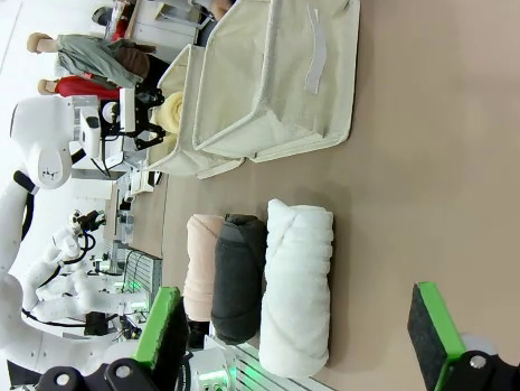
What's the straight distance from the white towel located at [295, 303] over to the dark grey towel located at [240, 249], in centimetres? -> Approximately 18.3 cm.
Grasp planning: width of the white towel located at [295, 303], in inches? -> Best guess: 2.9 in.
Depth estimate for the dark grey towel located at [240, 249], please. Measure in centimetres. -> The camera is 61.3 cm from the dark grey towel located at [240, 249].
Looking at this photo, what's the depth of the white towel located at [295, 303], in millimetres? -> 458 mm.
